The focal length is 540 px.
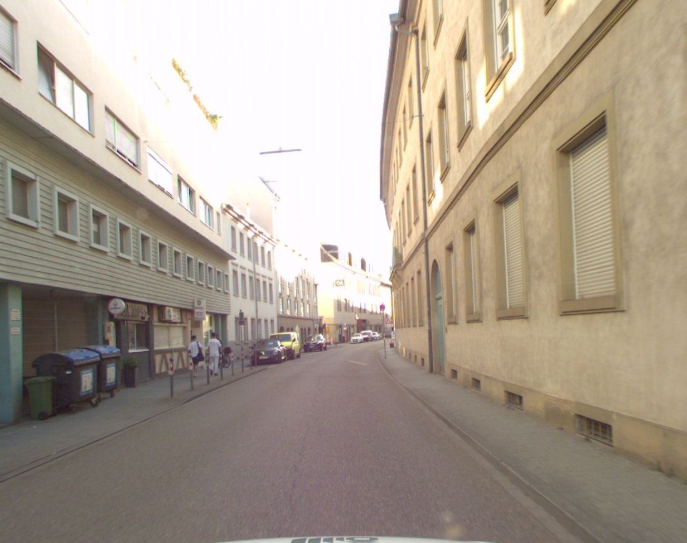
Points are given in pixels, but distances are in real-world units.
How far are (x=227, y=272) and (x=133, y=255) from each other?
1432cm

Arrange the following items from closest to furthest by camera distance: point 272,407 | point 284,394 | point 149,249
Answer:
point 272,407
point 284,394
point 149,249

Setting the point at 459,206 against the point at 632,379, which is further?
the point at 459,206

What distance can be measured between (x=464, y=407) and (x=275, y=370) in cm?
1474

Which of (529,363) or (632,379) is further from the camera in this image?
(529,363)

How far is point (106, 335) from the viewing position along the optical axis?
1601 centimetres

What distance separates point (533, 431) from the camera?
7.34 m

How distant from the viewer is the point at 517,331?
9.38 m

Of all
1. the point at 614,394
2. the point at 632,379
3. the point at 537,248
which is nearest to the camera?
the point at 632,379

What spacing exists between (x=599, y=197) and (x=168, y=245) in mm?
18405

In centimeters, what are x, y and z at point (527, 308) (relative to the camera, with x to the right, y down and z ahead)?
(297, 63, 888)

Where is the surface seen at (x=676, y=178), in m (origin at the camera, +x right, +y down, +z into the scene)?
(3.01, -0.81, 5.14)

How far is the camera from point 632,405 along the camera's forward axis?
19.1ft

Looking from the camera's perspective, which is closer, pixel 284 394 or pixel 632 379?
pixel 632 379

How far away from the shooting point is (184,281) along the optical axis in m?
24.1

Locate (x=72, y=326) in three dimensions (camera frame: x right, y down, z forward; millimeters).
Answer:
(-8339, 1669, 16245)

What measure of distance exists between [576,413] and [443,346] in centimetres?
967

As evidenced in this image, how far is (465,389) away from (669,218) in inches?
321

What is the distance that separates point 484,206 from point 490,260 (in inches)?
45.3

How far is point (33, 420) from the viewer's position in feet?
36.8

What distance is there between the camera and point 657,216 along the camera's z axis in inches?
213

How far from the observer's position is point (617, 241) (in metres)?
6.11

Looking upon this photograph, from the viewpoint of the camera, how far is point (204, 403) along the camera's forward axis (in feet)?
42.1
